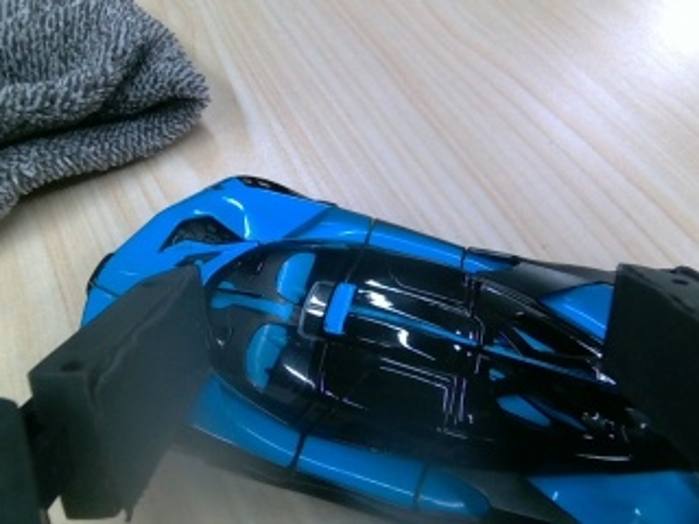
Could you estimate how far the blue toy car @ (383, 383) is from the camera? Tell me briefly.
The depth of the blue toy car @ (383, 383) is 9.4 centimeters.

Which lies at the greater depth: pixel (341, 108) or pixel (527, 311)? Tell me briefly.
In this photo, of pixel (341, 108) and pixel (527, 311), the more distant one is pixel (341, 108).

how far away is pixel (210, 411) from the camera in this shot
Tell me briefly.
Pixel (210, 411) appears at a camera distance of 9.1 centimeters.

Of pixel (350, 245) and pixel (354, 413), which lies nearer to the camera? Tell me briefly.
Pixel (350, 245) and pixel (354, 413) differ in depth, and the closer of them is pixel (354, 413).

Which one is more distant from the lens: pixel (555, 389) or pixel (49, 84)? Tell me briefly.
Between pixel (555, 389) and pixel (49, 84), the object deeper in the scene is pixel (49, 84).

From the blue toy car @ (383, 383), how far is pixel (354, 413)? Tell me briefly.
distance from the blue toy car @ (383, 383) to pixel (354, 413) is roughly 0.8 centimeters

What's the straight distance from pixel (350, 245) over to pixel (49, 84)? Tell me briefly.
The distance separating pixel (350, 245) and pixel (49, 84) is roughly 10.0 centimeters.

Give me the direct distance from pixel (527, 311) to pixel (555, 389). Tell me briefly.
Measured point to point, pixel (527, 311) and pixel (555, 389) are 1.8 centimeters apart.

